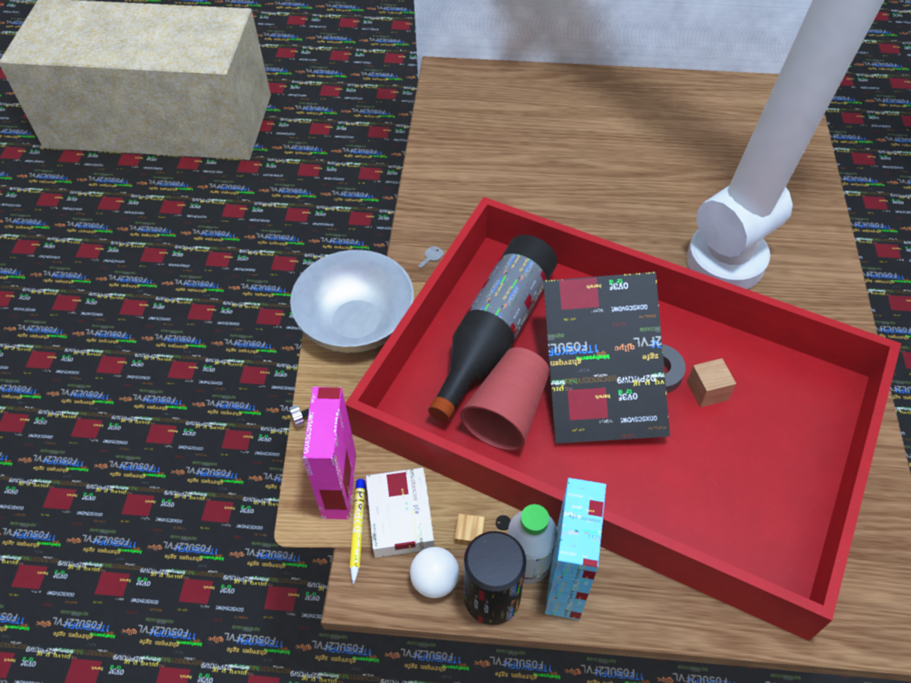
> Determine whether the can seen at [493, 577] is positioned at a distance of less than 2000 millimeters from the camera.
Yes.
> i need the depth for the key seen at [432, 256]
I need it in mm.
About 1304 millimeters.
> how much further back is the spot at pixel [386, 295] compared to the spot at pixel [652, 522]
I need it in mm.
About 196 millimeters.
> farther from camera: the bowl seen at [351, 300] or the box seen at [399, 512]?
The bowl.
> Estimate the camera's range to the spot at pixel [92, 557]. I need it in mm.
About 1784 millimeters.
